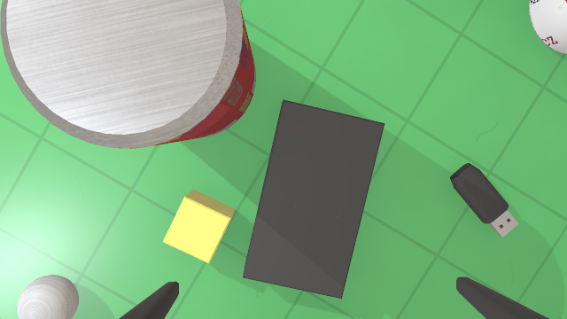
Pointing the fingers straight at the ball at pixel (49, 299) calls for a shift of 12.8cm to the left and 3.9cm down.
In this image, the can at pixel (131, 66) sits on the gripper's left.
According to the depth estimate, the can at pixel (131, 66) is 11.5cm from the camera.
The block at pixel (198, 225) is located 10.4cm from the end effector's fingertips.
